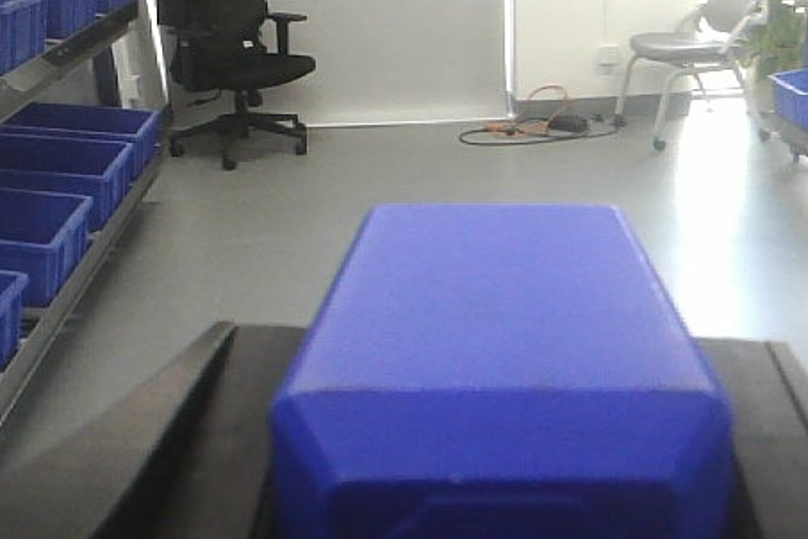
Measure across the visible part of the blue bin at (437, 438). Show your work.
True size ≈ 3.9 cm
Endpoints: (273, 438), (730, 438)
Size in pixels = 730 - 273 = 457 px
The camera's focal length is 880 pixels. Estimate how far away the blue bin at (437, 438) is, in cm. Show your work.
Depth = focal length × true size / size in pixels = 880 × 3.9 / 457 = 7.5 cm
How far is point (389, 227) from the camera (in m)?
0.113
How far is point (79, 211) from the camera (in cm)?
212.1
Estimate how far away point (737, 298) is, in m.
2.492
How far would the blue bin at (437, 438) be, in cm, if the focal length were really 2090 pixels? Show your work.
Depth = focal length × true size / size in pixels = 2090 × 3.9 / 457 = 17.8 cm
